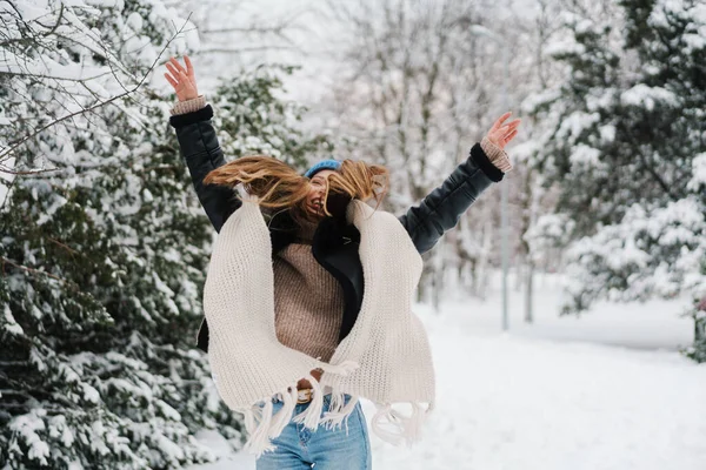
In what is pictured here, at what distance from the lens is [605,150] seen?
1117 cm

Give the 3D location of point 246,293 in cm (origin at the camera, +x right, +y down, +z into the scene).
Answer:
(-35, 19, 197)

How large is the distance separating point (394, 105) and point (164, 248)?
15594 millimetres

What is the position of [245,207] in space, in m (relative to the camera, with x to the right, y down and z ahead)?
(-0.38, -0.10, 2.11)

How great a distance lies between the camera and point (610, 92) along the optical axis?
10906mm

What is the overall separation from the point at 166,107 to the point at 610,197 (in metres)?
9.79

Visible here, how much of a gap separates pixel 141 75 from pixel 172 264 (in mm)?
1458

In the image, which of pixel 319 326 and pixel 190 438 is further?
pixel 190 438

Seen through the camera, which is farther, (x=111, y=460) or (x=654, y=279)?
(x=654, y=279)

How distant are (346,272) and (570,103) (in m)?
10.9

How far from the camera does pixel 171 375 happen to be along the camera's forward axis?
186 inches

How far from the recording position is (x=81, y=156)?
3797 mm

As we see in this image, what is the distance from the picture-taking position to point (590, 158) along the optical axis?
1080 cm

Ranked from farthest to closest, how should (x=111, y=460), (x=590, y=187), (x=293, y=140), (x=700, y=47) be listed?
(x=590, y=187) > (x=700, y=47) > (x=293, y=140) > (x=111, y=460)

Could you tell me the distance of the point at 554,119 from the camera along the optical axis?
11.6 m

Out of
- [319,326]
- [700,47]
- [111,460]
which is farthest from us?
[700,47]

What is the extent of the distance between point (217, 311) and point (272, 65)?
3807 mm

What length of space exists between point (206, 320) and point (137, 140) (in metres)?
2.40

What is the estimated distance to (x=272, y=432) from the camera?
74.7 inches

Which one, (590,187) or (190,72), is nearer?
(190,72)

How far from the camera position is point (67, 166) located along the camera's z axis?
3.50 metres

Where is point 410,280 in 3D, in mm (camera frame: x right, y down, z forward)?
(201, 160, 2127)

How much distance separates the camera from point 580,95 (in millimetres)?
11375
